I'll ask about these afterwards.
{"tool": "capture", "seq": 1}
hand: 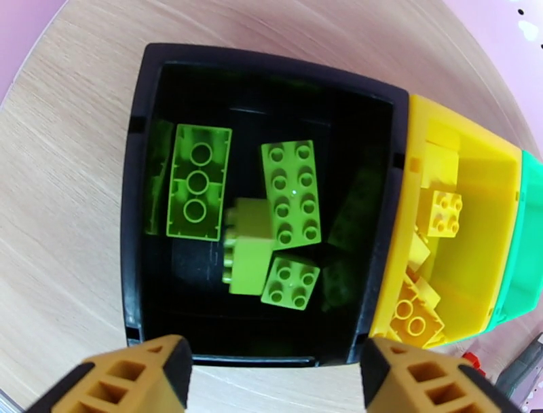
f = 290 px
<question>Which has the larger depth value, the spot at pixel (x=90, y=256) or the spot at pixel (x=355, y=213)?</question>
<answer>spot at pixel (x=90, y=256)</answer>
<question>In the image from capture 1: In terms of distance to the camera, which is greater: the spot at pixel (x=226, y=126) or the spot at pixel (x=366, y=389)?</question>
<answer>spot at pixel (x=226, y=126)</answer>
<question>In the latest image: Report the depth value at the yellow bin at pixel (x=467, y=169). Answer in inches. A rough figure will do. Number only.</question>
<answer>7</answer>
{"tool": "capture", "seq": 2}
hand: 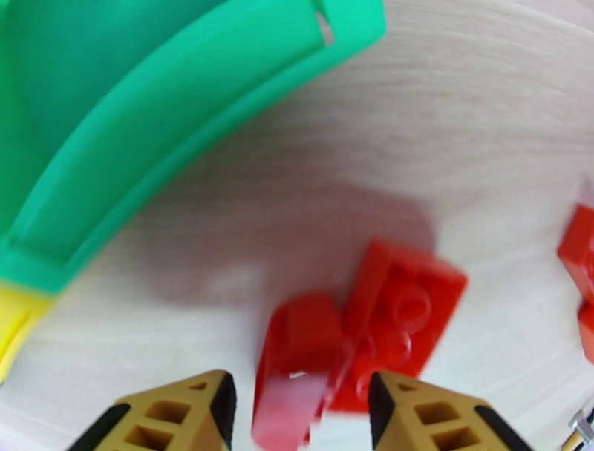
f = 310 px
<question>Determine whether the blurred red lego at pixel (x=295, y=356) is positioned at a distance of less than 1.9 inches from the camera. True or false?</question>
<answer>False.</answer>
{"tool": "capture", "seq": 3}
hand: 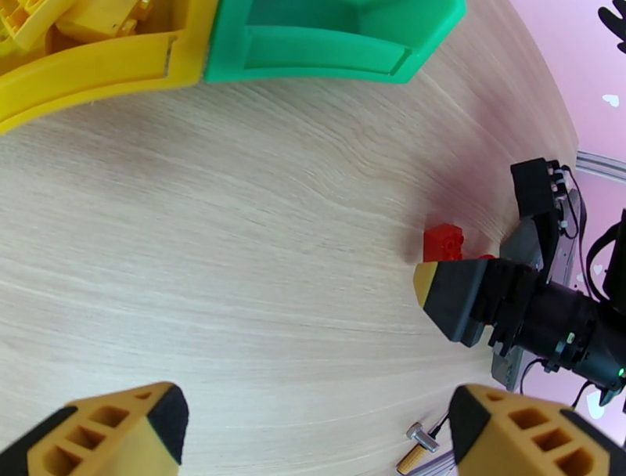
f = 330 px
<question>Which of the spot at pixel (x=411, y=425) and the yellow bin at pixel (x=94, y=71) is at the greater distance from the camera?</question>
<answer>spot at pixel (x=411, y=425)</answer>
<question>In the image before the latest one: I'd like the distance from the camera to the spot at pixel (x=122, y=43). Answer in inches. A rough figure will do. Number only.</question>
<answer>3</answer>
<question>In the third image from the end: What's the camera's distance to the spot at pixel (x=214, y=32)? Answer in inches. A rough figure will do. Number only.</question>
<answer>7</answer>
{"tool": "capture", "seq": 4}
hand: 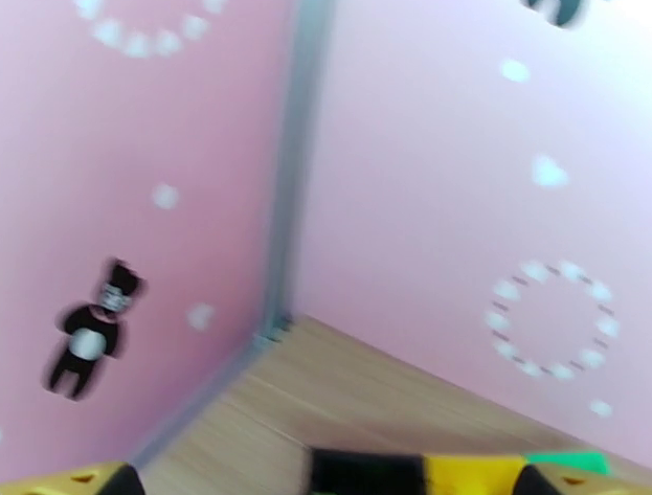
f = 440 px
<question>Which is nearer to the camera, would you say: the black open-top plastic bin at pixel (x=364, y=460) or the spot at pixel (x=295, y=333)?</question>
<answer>black open-top plastic bin at pixel (x=364, y=460)</answer>
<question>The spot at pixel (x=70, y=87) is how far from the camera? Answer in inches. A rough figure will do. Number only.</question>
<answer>10</answer>
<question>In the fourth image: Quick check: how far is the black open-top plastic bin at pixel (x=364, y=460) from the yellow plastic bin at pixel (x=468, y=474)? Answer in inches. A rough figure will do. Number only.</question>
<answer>5</answer>
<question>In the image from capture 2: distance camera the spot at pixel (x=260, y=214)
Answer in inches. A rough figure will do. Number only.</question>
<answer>4</answer>
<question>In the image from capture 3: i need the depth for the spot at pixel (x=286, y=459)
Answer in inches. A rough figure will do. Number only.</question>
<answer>10</answer>
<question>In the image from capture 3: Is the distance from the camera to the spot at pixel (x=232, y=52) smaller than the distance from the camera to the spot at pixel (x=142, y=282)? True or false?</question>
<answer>True.</answer>
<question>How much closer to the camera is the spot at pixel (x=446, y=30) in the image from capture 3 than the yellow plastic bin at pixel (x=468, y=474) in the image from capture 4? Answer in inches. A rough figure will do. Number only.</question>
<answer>11</answer>
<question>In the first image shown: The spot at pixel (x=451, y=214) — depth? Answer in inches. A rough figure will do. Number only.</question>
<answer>7</answer>
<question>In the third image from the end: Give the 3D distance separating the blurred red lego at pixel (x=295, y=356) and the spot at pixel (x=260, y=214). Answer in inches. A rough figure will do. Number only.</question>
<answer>2</answer>
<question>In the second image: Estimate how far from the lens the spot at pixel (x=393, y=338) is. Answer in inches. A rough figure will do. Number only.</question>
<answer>4</answer>
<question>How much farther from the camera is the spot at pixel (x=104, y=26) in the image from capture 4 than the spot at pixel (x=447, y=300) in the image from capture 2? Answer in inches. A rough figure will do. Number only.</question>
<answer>7</answer>
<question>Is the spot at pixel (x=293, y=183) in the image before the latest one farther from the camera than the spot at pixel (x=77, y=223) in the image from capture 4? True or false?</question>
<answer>False.</answer>
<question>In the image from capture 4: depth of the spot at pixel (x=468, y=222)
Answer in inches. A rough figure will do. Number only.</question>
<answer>20</answer>
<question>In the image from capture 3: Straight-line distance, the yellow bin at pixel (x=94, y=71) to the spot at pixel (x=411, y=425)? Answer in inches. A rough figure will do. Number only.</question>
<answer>18</answer>
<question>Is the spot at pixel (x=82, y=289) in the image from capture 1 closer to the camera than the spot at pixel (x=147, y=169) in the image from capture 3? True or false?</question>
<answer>False.</answer>
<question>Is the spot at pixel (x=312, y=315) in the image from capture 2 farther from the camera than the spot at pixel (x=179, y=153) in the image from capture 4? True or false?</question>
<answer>False.</answer>
